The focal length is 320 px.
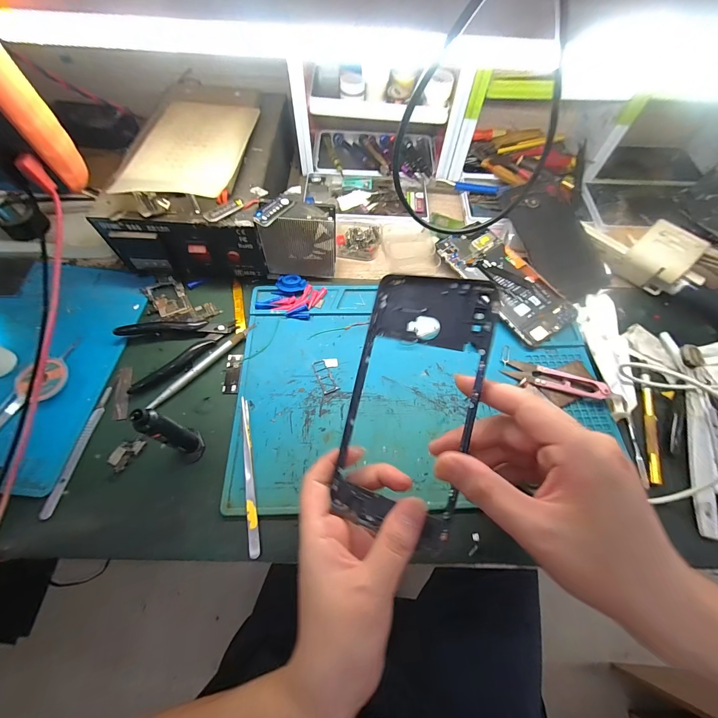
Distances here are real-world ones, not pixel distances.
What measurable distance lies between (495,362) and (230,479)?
29.2 cm

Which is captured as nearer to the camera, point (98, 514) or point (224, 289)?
point (98, 514)

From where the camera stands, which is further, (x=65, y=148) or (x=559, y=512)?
(x=65, y=148)

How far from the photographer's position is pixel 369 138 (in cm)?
51.7

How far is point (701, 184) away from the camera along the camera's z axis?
43.8 centimetres

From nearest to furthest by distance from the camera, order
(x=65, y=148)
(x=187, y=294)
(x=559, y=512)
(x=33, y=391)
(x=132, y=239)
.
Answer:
(x=559, y=512)
(x=65, y=148)
(x=33, y=391)
(x=132, y=239)
(x=187, y=294)

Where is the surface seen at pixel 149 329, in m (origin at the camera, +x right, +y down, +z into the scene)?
(-0.230, -0.033, 0.351)

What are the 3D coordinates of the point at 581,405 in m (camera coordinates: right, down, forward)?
(0.230, 0.048, 0.332)

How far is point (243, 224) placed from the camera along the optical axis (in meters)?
0.318

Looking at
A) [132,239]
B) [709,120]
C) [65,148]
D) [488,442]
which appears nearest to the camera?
[488,442]

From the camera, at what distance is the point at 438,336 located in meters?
0.219

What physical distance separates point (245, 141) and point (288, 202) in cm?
9.3

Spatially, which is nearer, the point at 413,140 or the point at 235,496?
the point at 235,496

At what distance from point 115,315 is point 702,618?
51.0 centimetres

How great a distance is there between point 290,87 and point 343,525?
48.0 centimetres

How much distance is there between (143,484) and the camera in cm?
28.4

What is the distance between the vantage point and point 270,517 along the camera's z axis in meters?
0.277

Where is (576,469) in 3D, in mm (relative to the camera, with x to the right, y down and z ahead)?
(107, 54, 157)

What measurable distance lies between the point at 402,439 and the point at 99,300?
375 mm

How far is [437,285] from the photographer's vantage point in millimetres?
223

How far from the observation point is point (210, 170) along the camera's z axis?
12.58 inches

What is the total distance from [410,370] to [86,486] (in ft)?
1.046

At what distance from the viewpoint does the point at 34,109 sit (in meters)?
0.215
